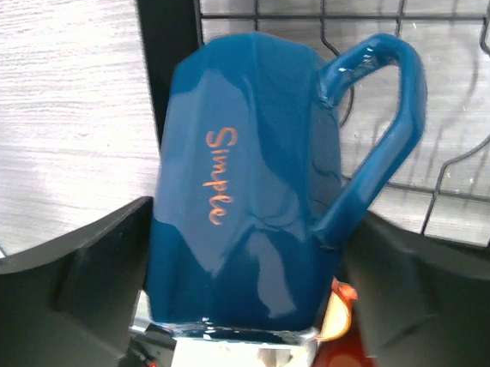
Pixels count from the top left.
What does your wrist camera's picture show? It shows a shiny blue mug with orange-brown lettering between the gripper's jaws, in front of a black wire rack and a pale surface.
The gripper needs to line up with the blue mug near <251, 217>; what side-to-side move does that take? Right: 0.3 cm.
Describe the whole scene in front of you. A glossy blue mug with the word "Simple" on its side is between the dark, blurry jaws of the gripper. Behind it are a black wire rack and a pale surface with a wood-like grain. Some red and orange shapes are partly visible near the bottom.
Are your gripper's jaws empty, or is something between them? Something is between them
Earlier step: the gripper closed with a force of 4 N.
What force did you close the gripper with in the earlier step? I closed the gripper with a force of 4 N.
